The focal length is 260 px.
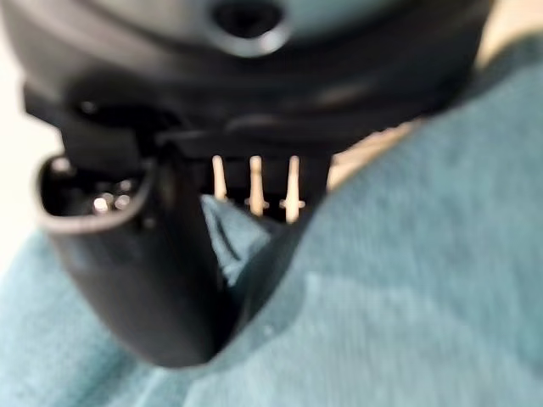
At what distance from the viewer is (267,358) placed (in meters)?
0.075

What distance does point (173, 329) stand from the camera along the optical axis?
76mm

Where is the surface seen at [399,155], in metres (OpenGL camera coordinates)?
(0.036, 0.016, -0.071)

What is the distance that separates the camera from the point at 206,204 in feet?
0.389

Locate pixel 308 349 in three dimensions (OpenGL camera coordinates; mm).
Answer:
(10, -37, -69)

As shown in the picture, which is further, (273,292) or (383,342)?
(273,292)

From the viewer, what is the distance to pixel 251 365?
3.06 inches

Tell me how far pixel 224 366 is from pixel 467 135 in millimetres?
97

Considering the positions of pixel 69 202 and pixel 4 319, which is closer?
pixel 69 202

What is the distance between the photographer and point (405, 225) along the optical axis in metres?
0.066

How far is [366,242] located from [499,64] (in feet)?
0.186

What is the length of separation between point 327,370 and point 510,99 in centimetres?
8.1

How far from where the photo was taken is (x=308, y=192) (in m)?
0.125

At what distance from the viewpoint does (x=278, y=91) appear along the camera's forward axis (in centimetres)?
5.1

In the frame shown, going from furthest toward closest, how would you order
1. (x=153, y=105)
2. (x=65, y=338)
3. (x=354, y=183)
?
1. (x=65, y=338)
2. (x=354, y=183)
3. (x=153, y=105)

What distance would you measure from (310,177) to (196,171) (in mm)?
53

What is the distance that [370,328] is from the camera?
0.062 m

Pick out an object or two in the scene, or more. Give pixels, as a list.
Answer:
- blue cloth (390, 281)
